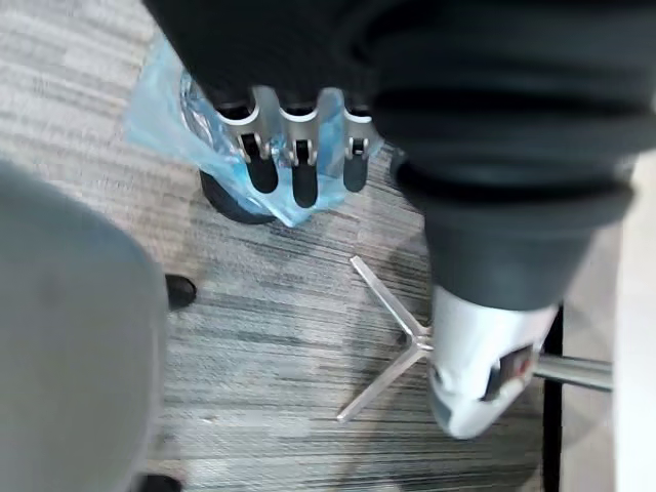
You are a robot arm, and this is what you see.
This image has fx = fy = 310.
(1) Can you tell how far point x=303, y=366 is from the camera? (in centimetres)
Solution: I'd say 59.9 cm.
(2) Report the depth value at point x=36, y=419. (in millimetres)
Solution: Close to 132 mm.
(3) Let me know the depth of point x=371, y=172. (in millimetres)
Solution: Depth: 716 mm.
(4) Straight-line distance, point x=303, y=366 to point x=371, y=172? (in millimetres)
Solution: They're about 447 mm apart.
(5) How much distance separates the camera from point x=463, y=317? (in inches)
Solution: The depth is 2.8 in.
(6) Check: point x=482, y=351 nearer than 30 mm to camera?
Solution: no
